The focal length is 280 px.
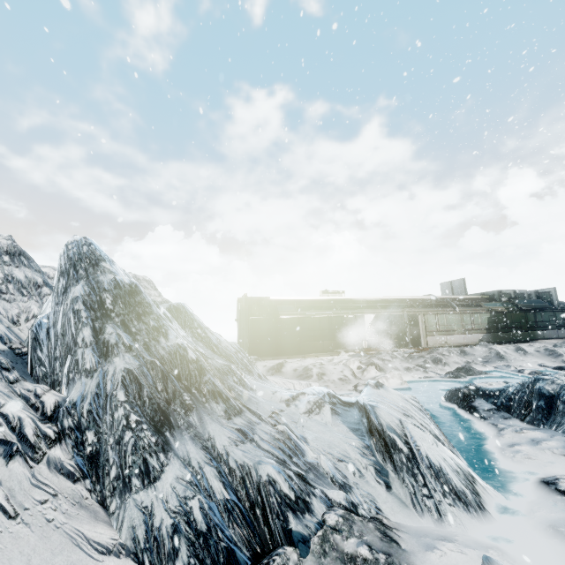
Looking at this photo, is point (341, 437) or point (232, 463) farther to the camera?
point (341, 437)

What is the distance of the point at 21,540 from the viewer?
2.70m

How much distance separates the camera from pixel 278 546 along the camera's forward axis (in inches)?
129

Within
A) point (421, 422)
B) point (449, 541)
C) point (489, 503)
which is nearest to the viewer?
point (449, 541)

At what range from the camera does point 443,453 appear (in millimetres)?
4855

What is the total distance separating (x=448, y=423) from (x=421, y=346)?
49.5 ft

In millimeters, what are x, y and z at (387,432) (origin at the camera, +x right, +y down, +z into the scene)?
(1839, 2630, 4965)

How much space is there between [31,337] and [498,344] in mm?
30635

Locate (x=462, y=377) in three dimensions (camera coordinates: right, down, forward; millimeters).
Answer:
(9400, 4966, 14781)

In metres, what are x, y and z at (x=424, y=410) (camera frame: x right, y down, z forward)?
(3.24, 2.94, 6.46)

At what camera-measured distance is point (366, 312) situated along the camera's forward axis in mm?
22453

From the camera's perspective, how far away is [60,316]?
5.78m

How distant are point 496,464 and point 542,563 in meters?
2.89

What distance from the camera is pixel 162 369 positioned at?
4941 millimetres

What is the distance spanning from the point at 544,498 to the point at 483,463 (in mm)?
1758

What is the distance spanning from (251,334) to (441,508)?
16046 mm

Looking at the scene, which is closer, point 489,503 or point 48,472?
point 48,472

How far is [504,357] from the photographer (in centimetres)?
1889

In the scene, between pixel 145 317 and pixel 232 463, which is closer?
pixel 232 463

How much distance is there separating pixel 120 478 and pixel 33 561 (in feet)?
3.65

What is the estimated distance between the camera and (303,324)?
2059cm

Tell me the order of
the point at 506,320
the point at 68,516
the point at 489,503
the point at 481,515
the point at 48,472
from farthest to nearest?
the point at 506,320
the point at 489,503
the point at 481,515
the point at 48,472
the point at 68,516

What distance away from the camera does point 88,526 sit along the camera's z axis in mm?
3199
